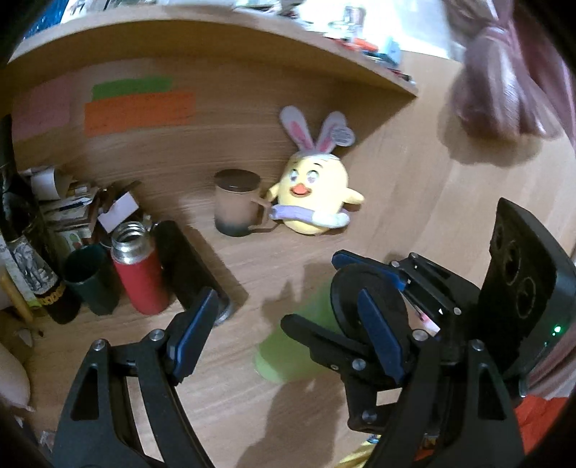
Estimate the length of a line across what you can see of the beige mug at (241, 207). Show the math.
Physical size ≈ 13.4 cm
Endpoints: (233, 169), (247, 234)
Apparent size = √((247 - 233)² + (234 - 169)²) = 66 px
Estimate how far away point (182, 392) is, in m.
0.185
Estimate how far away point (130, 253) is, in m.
0.196
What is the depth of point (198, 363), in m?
0.222
